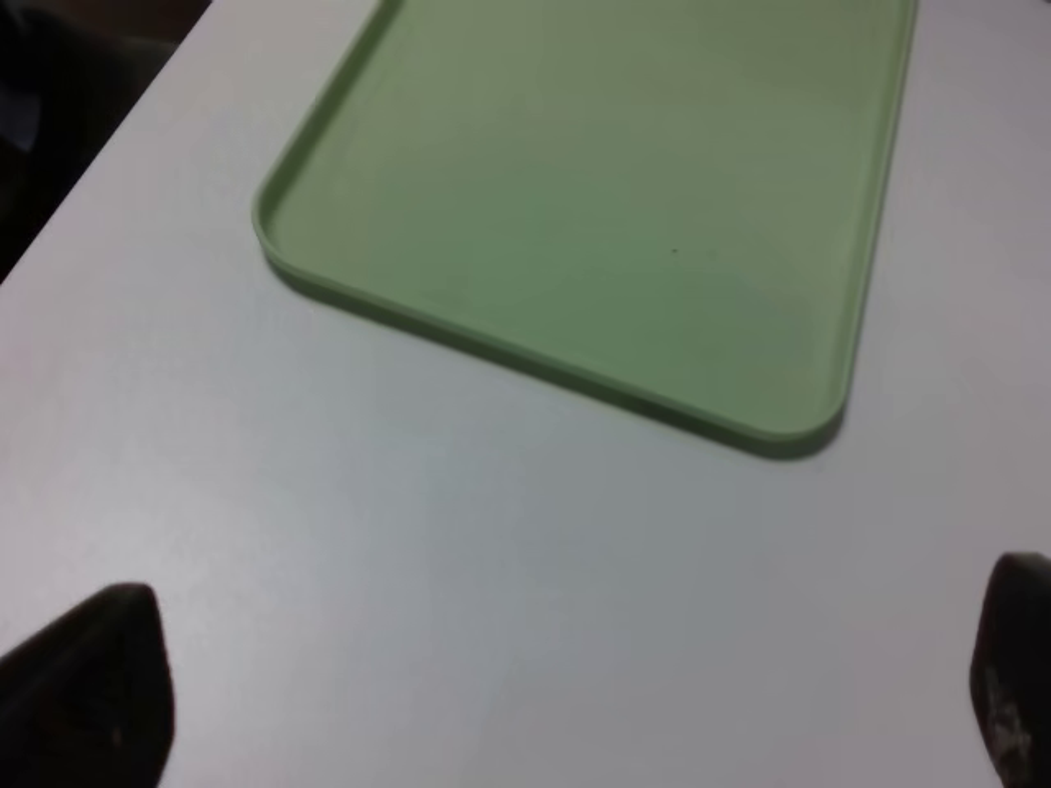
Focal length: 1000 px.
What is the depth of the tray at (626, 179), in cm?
45.2
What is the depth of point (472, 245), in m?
0.434
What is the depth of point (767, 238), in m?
0.455
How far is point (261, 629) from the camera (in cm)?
34.4
